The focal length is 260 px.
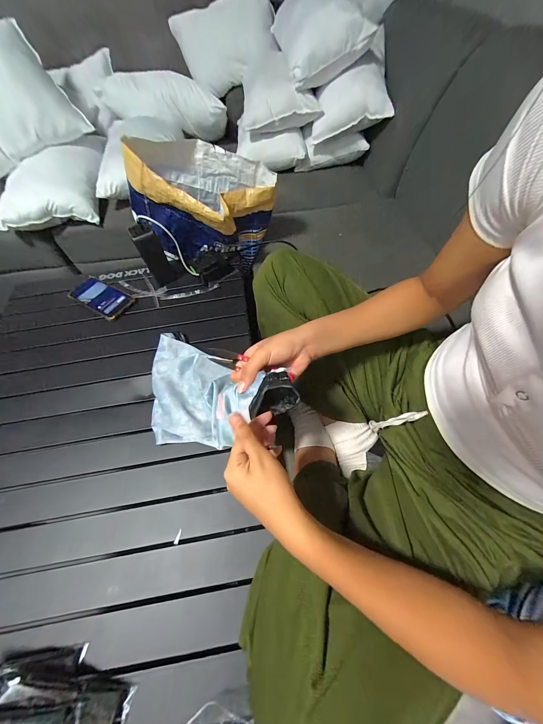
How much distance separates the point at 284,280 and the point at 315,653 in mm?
436

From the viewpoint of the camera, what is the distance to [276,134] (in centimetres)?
91.3

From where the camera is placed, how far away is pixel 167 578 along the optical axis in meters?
0.353

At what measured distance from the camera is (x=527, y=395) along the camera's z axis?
202 millimetres

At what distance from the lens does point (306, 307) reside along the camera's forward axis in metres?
0.436

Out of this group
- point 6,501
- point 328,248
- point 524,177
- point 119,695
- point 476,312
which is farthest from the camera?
point 328,248

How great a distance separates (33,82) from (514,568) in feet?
5.054

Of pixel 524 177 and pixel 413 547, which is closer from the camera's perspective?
pixel 524 177

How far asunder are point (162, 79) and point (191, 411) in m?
1.197

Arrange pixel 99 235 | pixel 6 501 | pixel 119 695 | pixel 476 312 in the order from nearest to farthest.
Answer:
pixel 476 312
pixel 119 695
pixel 6 501
pixel 99 235

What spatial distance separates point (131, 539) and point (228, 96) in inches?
57.77

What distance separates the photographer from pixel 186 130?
1.084 meters

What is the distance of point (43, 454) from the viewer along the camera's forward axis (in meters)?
0.447

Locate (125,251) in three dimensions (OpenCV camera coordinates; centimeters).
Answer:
(-56.4, -42.4, 100.2)

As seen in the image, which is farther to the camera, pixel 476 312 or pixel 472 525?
pixel 472 525

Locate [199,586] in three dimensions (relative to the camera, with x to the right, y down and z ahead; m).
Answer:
(-0.096, 0.298, 0.346)

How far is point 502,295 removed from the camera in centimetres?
22.8

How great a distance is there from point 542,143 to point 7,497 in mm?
737

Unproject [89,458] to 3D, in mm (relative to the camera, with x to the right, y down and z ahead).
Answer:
(-310, 164, 441)

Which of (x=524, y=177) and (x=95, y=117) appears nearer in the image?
(x=524, y=177)

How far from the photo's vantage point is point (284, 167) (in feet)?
3.196

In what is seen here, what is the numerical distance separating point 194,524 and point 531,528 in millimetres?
433

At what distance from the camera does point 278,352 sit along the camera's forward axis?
1.065 feet
